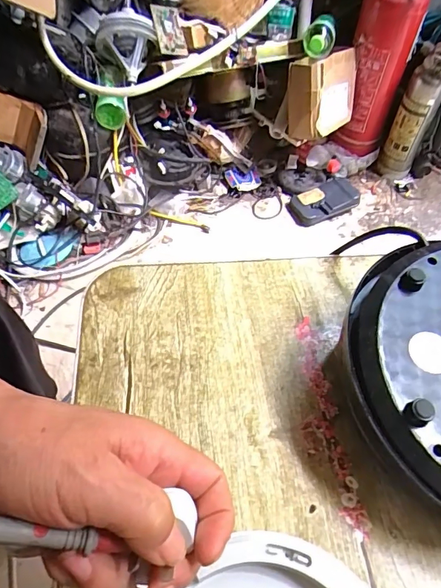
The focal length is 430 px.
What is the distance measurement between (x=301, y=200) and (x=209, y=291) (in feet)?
2.677

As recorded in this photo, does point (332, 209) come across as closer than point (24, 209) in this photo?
No

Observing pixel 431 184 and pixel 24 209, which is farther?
pixel 431 184

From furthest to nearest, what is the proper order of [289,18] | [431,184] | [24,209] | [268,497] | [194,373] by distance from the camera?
[431,184], [289,18], [24,209], [194,373], [268,497]

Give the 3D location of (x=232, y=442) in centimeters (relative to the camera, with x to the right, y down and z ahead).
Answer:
(0.9, 10.7, 30.5)

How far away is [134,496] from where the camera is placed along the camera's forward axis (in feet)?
0.582

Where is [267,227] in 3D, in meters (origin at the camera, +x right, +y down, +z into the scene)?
(0.125, -0.174, 1.147)

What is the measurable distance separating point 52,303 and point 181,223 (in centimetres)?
37.2

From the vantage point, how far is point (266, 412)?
12.59 inches

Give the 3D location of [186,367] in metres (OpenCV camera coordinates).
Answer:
(-0.027, 0.059, 0.341)

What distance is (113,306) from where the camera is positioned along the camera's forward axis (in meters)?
0.376

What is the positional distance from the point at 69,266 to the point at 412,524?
0.881m

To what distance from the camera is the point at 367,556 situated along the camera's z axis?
26.1cm

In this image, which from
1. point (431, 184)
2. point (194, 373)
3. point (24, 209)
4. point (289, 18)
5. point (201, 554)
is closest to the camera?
point (201, 554)

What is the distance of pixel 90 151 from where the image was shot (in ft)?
3.431

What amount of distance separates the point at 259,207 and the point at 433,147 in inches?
20.98

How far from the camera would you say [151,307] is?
0.377 meters

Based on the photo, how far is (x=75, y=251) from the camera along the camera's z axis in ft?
3.379

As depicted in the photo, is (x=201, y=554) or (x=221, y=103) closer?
(x=201, y=554)

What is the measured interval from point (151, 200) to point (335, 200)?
0.475 meters

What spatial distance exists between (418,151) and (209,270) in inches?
41.62

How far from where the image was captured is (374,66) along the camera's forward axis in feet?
3.457

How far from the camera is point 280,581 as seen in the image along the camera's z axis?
22.7 centimetres
